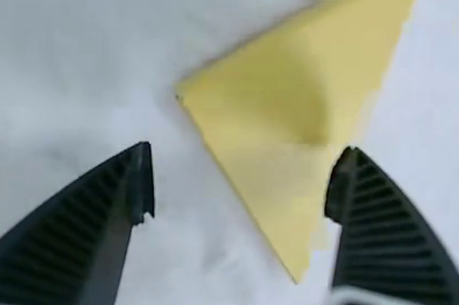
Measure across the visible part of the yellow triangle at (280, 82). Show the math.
Actual size ≈ 4.6 cm
Edge pixels: (222, 59), (363, 115)
Size in the image = √((363 − 222)² + (115 − 59)²) = 152 px
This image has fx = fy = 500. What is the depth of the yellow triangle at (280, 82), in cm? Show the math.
Distance from the camera = focal length × actual size ÷ size in the image = 500 × 4.6 ÷ 152 = 15.1 cm
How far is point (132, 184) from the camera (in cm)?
11.8
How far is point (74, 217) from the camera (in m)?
0.102
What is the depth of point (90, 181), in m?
0.112
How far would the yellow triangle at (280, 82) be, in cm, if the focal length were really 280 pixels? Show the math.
Distance from the camera = focal length × actual size ÷ size in the image = 280 × 4.6 ÷ 152 = 8.5 cm
